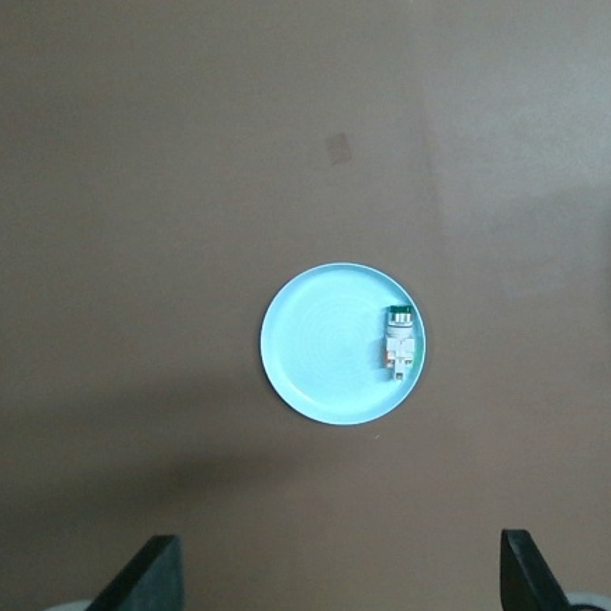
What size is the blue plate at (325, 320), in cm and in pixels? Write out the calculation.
Actual size ≈ 18.5 cm
Edges: (261, 343), (424, 343)
Size in the image = 424 - 261 = 163 px
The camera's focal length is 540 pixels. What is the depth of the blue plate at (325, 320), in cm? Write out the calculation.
Distance from the camera = focal length · actual size / size in the image = 540 · 18.5 / 163 = 61.3 cm
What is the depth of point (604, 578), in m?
0.676
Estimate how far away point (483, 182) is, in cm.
59.4
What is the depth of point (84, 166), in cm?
58.6
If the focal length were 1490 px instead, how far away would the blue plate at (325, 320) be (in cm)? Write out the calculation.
Distance from the camera = focal length · actual size / size in the image = 1490 · 18.5 / 163 = 169.1 cm
